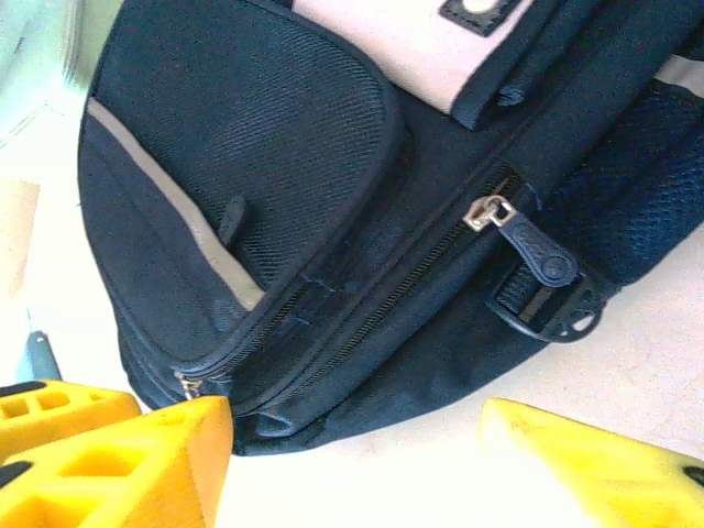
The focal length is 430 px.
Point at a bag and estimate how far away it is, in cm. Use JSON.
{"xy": [321, 253], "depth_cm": 15.3}
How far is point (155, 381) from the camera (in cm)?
21.0
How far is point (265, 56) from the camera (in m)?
0.192
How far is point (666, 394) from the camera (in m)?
0.182
